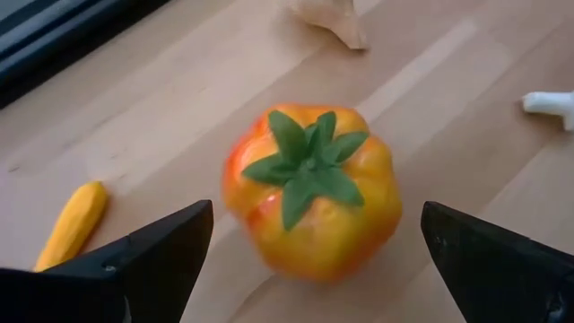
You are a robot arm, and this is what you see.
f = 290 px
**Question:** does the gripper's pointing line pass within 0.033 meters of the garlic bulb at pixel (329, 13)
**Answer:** no

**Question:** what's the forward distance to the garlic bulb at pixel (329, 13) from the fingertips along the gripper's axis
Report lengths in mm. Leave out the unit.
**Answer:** 95

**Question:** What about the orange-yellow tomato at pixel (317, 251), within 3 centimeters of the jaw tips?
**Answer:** yes

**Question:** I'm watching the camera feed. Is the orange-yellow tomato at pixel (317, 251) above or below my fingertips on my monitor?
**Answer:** below

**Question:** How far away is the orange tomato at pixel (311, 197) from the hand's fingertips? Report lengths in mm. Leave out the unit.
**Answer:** 9

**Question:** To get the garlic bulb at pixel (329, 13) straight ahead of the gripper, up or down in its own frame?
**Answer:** up

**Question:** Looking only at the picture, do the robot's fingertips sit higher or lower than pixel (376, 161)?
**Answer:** lower

